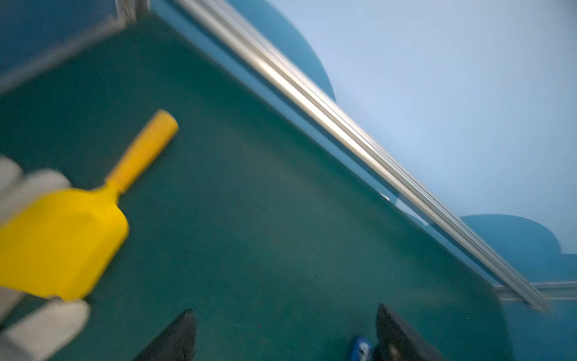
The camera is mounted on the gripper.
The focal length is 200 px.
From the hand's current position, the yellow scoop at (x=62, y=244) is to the left.
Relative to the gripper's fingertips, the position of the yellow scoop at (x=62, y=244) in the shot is higher.
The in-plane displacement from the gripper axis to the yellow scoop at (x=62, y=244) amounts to 7.3 in to the left and 0.8 in down.
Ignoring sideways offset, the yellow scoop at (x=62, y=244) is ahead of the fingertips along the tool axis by 3.0 in.
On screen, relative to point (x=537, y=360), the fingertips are higher.
